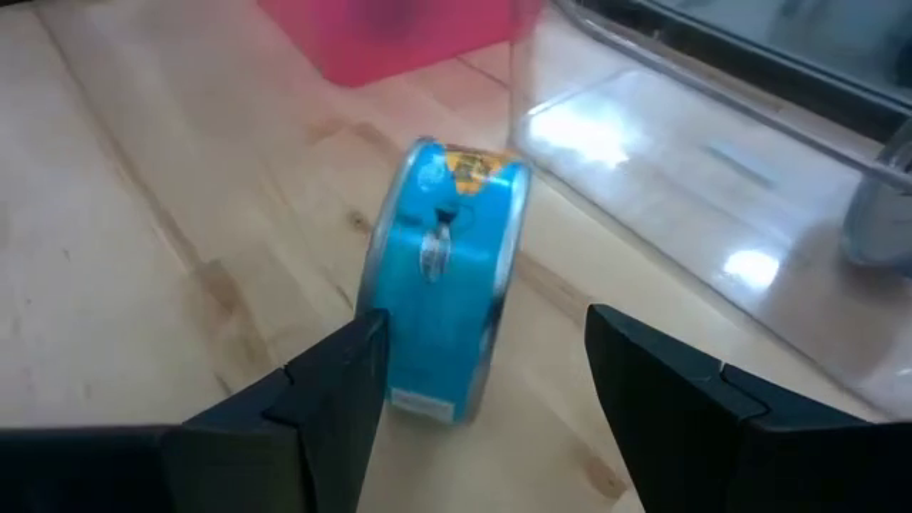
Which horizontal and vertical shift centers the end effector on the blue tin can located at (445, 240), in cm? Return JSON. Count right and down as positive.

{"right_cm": -1.3, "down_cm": -2.0}

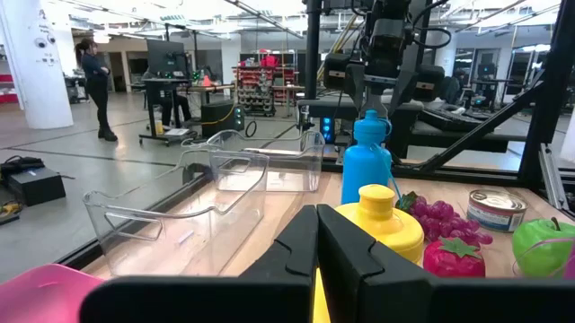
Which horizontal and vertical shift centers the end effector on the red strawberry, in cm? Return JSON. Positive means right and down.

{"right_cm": 16.6, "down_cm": 14.9}

